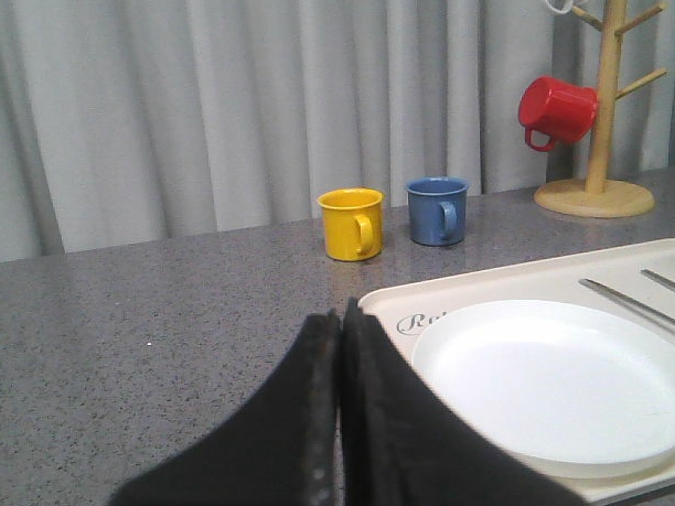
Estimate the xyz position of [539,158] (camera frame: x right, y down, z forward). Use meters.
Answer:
(0.321, -0.150, 0.852)

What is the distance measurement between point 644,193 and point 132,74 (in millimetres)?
704

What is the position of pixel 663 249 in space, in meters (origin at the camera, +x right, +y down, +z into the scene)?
(0.348, -0.004, 0.579)

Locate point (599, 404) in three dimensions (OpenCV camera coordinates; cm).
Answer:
(17.5, 10.1, 36.8)

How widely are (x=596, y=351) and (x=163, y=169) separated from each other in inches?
22.53

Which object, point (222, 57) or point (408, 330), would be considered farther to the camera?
point (222, 57)

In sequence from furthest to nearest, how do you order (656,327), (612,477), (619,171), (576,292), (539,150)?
1. (619,171)
2. (539,150)
3. (576,292)
4. (656,327)
5. (612,477)

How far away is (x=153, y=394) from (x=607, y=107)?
65.1 centimetres

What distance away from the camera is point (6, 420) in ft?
1.336

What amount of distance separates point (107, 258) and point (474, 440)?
710 millimetres

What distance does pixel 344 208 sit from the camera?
0.604 meters

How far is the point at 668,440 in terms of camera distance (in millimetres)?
326

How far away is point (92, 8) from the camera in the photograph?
2.101 feet

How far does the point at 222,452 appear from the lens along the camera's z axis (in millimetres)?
68

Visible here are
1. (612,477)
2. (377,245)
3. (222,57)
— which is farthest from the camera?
(222,57)

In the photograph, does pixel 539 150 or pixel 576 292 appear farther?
pixel 539 150

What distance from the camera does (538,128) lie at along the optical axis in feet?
2.336

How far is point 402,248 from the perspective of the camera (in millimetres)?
663

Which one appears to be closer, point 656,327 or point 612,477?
point 612,477

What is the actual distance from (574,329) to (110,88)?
0.592m

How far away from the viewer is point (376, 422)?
0.257 feet

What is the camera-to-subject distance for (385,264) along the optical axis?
62.0 centimetres

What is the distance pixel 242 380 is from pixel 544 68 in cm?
64.6
